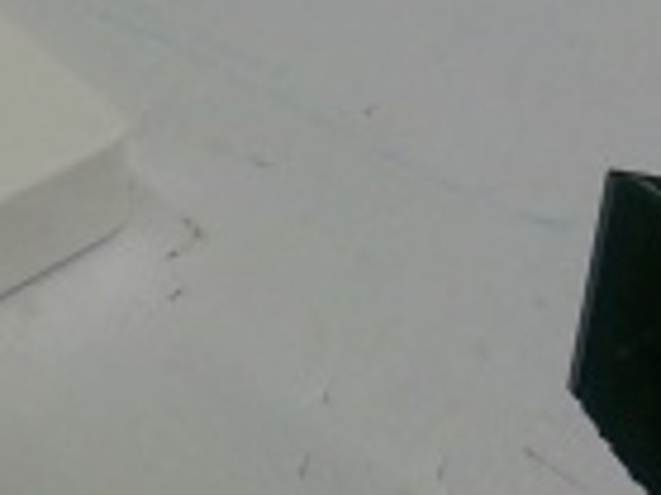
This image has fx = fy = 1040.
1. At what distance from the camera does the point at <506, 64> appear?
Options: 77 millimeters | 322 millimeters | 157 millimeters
322 millimeters
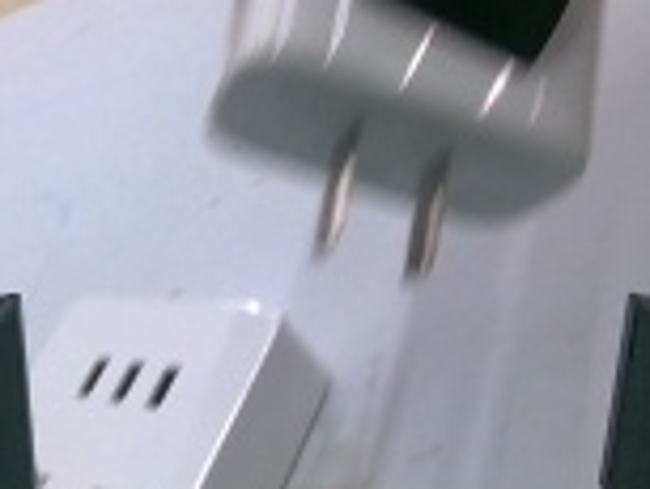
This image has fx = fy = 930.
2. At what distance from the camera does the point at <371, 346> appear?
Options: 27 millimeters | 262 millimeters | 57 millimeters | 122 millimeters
262 millimeters
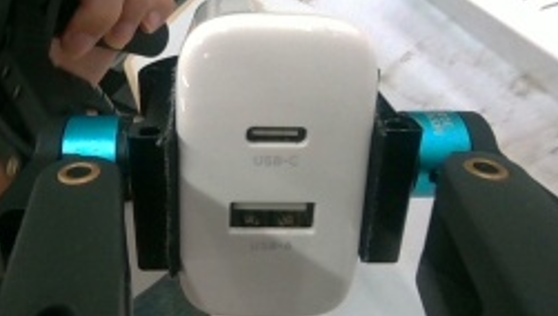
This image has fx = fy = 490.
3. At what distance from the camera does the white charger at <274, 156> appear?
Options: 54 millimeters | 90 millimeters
90 millimeters
